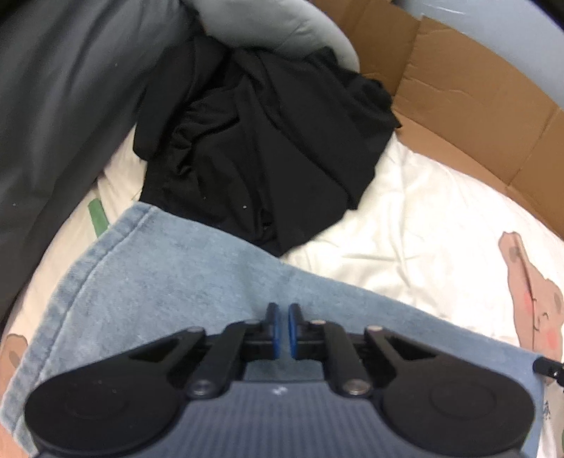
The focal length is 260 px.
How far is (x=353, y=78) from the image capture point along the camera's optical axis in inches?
8.94

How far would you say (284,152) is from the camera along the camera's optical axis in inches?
8.64

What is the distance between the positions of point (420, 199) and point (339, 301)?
0.205 m

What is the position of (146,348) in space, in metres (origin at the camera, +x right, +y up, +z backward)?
(-0.047, -0.037, -0.077)

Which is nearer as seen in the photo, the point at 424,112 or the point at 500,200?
the point at 500,200

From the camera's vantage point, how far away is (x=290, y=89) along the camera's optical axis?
8.56 inches

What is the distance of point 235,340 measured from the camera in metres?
0.088

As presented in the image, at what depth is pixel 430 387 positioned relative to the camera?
0.054 meters

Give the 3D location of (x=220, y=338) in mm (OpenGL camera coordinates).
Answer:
(-21, -35, -88)

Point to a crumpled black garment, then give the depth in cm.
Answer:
(261, 141), 21.8 cm

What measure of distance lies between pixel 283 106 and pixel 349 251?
0.148m

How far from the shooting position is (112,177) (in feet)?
0.822

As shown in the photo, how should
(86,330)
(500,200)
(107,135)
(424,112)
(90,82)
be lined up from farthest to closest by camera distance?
1. (424,112)
2. (500,200)
3. (107,135)
4. (90,82)
5. (86,330)

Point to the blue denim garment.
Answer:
[169,278]

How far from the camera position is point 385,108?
245mm

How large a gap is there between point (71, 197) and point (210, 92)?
201mm

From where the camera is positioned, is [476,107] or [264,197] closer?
[264,197]

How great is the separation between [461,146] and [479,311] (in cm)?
37.0

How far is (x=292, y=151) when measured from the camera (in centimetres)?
22.0
